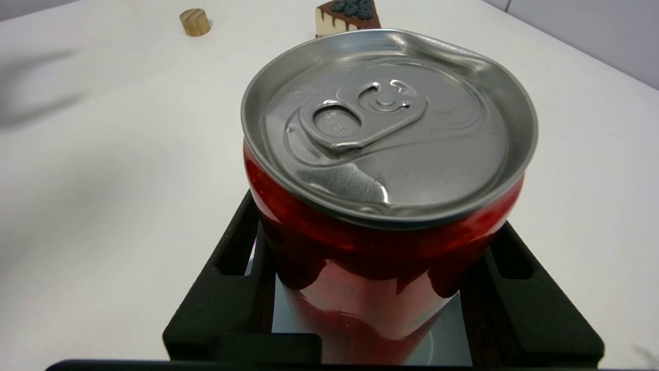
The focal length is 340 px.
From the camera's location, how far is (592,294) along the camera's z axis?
0.718 feet

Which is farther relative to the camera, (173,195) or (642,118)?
(642,118)

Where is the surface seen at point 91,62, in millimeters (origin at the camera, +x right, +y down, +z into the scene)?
(-294, -153, 404)

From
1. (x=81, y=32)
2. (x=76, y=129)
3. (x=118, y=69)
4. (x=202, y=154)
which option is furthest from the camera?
(x=81, y=32)

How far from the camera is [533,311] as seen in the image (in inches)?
2.86

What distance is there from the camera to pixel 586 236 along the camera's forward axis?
9.60 inches

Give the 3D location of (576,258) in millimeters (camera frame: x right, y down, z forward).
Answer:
(173, 50, 234)

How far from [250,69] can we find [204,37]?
10.4 cm

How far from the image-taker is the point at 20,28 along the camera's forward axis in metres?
0.461

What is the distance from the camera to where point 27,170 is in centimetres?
30.2

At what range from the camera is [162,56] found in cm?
40.5

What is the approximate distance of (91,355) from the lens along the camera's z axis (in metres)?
0.207

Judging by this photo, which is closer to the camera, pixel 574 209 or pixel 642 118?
pixel 574 209

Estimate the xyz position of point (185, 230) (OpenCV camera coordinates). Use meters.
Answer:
(-0.113, 0.033, 0.258)

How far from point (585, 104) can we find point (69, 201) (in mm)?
484

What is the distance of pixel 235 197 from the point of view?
10.78 inches

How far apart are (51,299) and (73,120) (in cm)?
19.8

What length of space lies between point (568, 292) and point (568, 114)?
0.186 m

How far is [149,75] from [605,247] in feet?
1.530

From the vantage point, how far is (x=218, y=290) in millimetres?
78

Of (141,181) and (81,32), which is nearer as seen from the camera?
(141,181)

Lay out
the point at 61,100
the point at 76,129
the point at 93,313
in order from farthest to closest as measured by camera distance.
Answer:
the point at 61,100
the point at 76,129
the point at 93,313

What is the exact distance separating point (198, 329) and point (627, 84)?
451mm
